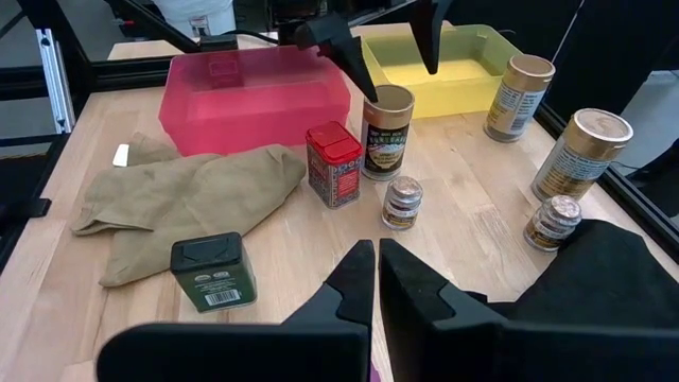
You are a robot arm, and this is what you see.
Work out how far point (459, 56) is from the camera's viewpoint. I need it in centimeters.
Approximately 68.7 centimeters

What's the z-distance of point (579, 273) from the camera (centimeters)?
Approximately 31.8 centimeters

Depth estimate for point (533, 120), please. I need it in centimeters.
Approximately 56.3 centimeters

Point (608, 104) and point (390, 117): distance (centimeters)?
Approximately 192.9 centimeters

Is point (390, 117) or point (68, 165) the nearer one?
Point (390, 117)

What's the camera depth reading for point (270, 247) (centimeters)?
Approximately 38.7 centimeters

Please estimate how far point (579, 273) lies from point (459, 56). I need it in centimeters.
Approximately 50.7 centimeters

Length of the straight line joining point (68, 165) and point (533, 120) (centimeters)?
Approximately 70.1 centimeters

